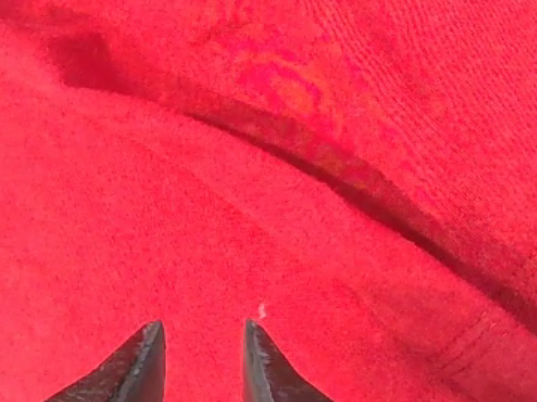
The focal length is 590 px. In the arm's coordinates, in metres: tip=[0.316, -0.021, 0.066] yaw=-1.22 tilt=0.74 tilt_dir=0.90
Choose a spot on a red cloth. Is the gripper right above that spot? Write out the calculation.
Red cloth: pixel (387, 134)
Where the gripper would land: (278, 282)
Gap right in the picture ≈ 0.033 m
Gap up in the picture ≈ 0.050 m
Picture right, in the arm's axes = (cos(yaw), sin(yaw)) = (cos(-1.22), sin(-1.22)) = (0.344, -0.939)
Picture up, in the arm's axes = (-sin(yaw), cos(yaw)) = (0.939, 0.344)
Move = gap right × picture right + gap up × picture up = 0.033 × (0.344, -0.939) + 0.050 × (0.939, 0.344) = (0.058, -0.014) m
Target = tip + move = (0.316, -0.021) + (0.058, -0.014) = (0.374, -0.035) m
Length of the move = √(0.058² + (-0.014)²) = 0.060 m
Lined up (within 0.02 m)? 0.060 ≥ 0.02, so no
